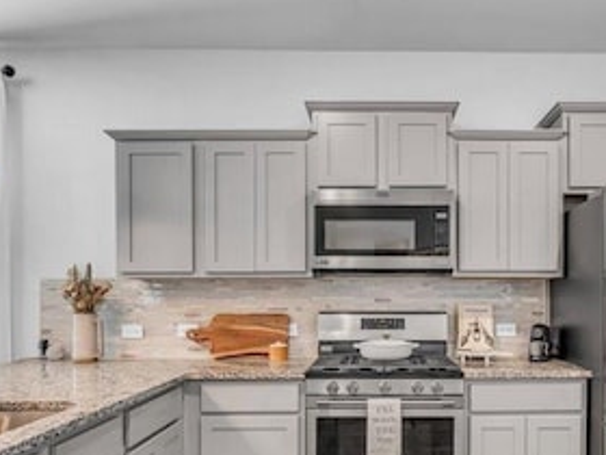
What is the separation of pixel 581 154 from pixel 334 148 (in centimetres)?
136

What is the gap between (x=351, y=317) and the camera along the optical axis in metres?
3.60

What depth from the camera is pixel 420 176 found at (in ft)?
11.1

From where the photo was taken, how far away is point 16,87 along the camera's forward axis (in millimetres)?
4086

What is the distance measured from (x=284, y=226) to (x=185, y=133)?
73 centimetres

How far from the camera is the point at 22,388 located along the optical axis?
262cm

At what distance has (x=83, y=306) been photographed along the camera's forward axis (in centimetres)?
368

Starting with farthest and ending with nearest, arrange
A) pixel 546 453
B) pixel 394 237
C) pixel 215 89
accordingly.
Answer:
1. pixel 215 89
2. pixel 394 237
3. pixel 546 453

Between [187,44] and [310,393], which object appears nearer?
[310,393]

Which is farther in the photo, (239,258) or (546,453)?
(239,258)

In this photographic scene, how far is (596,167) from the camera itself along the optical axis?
327 centimetres

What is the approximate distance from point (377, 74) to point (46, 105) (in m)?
1.98

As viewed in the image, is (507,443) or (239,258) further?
(239,258)

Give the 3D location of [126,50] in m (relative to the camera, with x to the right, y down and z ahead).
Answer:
(-1.02, -1.02, 4.07)

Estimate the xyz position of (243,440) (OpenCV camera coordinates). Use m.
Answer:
(-0.29, 1.07, 3.03)

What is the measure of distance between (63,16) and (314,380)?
2.35 metres

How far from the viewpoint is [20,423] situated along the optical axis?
89.8 inches

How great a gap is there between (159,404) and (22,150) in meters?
2.05

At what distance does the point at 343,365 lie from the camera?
318 cm

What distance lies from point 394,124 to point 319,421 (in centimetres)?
164

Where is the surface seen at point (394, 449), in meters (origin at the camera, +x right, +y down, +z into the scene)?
(0.46, 1.09, 2.89)

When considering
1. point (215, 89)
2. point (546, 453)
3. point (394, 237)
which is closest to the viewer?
point (546, 453)

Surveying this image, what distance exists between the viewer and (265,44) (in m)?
3.87
